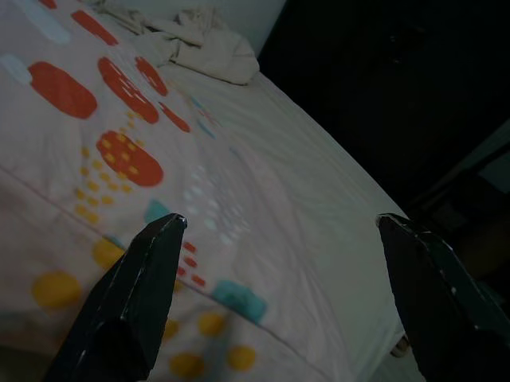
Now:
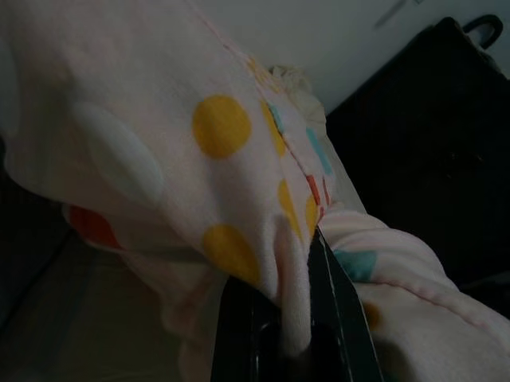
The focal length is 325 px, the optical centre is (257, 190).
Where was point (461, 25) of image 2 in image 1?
out of view
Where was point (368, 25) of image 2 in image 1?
out of view
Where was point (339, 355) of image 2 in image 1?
on the gripper
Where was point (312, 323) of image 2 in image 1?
moved
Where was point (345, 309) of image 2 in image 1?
on the gripper
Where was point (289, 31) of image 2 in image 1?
out of view
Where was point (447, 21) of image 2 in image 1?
out of view
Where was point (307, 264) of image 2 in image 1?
on the gripper
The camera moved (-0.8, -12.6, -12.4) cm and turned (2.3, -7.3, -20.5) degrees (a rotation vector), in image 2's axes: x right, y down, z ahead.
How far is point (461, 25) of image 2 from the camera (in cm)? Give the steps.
In image 1: out of view, so can't triangulate
Estimated depth ≈ 98.7 cm
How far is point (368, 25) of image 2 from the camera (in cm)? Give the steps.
In image 1: out of view, so can't triangulate
Estimated depth ≈ 90.6 cm
